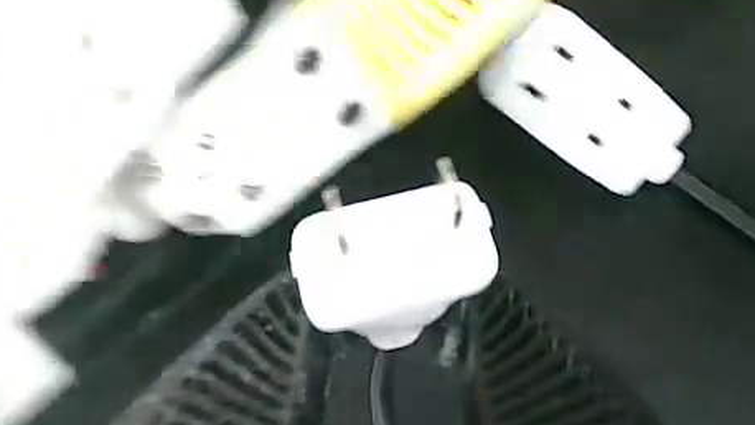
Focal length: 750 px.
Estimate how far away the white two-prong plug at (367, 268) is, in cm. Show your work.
Actual span: about 2.9 cm
Opposite edges: (299, 286), (492, 235)
Span in the image = sqrt((492 - 299)^2 + (286 - 235)^2) = 200 px
Distance from the camera = focal length * actual span / span in the image = 750 * 2.9 / 200 = 10.9 cm
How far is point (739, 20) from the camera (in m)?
0.201
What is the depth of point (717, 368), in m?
0.224
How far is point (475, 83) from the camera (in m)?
0.203
